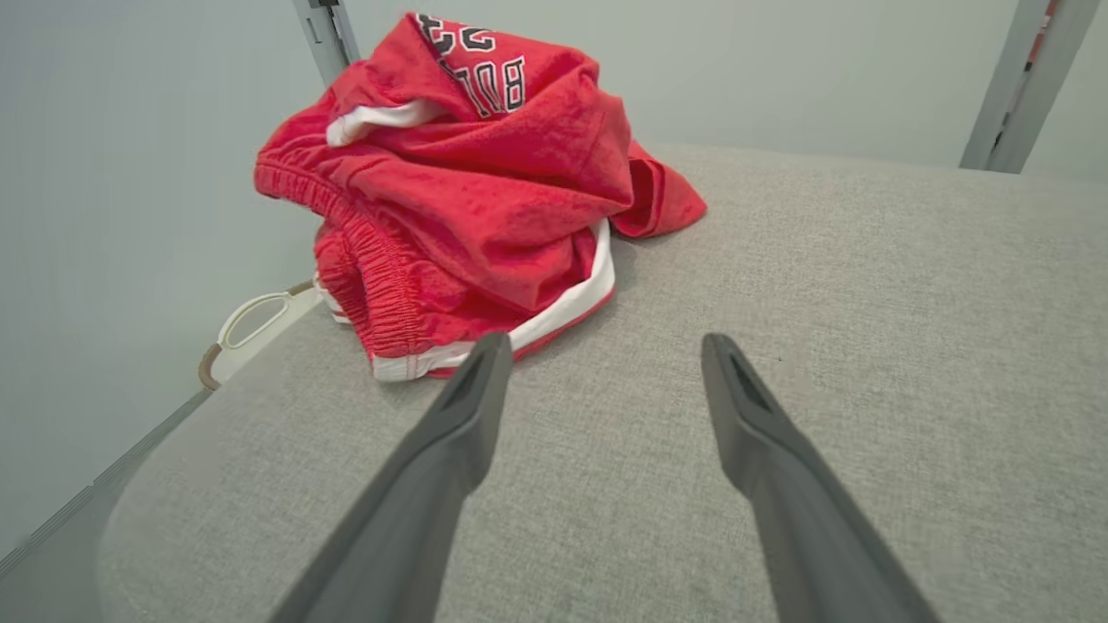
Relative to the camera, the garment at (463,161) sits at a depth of 22.1 centimetres.
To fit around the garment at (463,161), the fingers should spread 16.6 centimetres.
